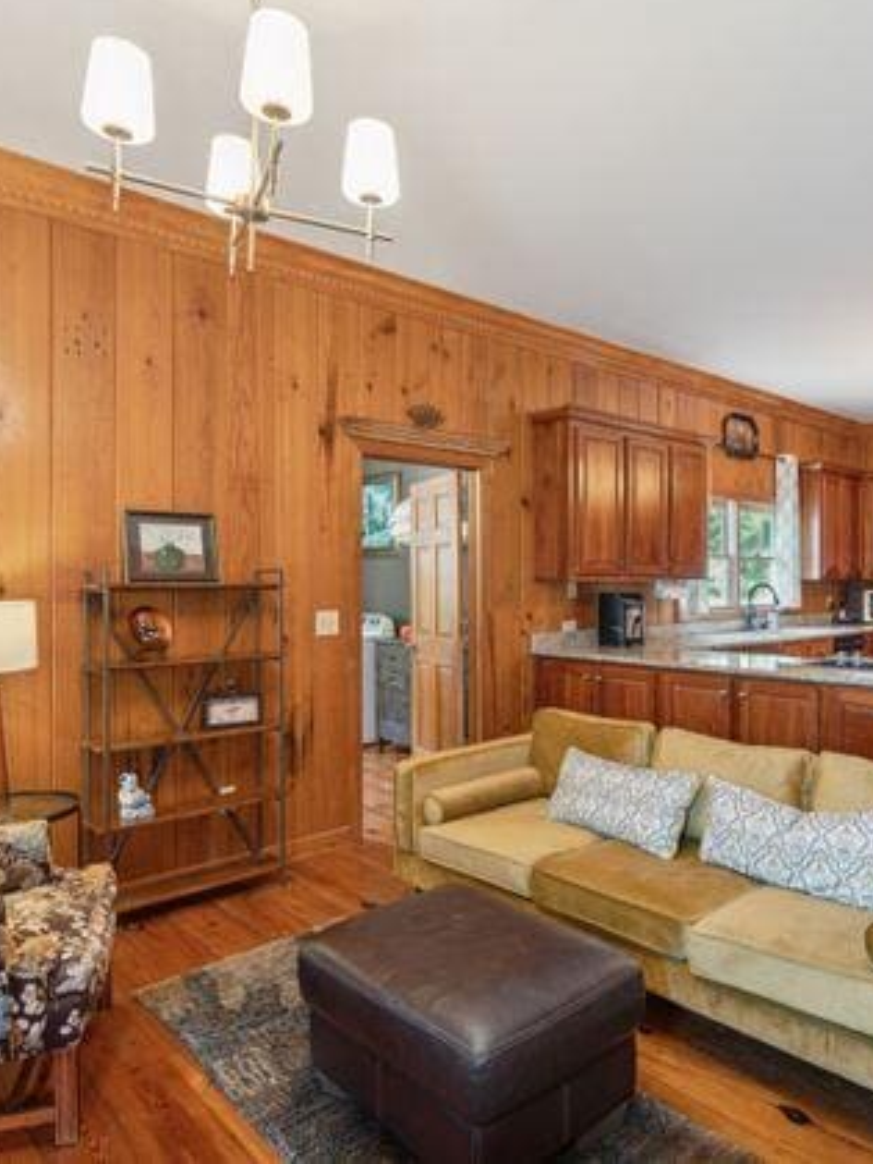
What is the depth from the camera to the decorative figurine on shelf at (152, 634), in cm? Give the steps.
Edge pixels: (149, 605), (149, 657)
Actual span across the view ≈ 22.0 cm
Span in the image = 657 - 605 = 52 px
Focal length ≈ 820 px
Distance = focal length * actual span / span in the image = 820 * 22.0 / 52 = 346.9 cm
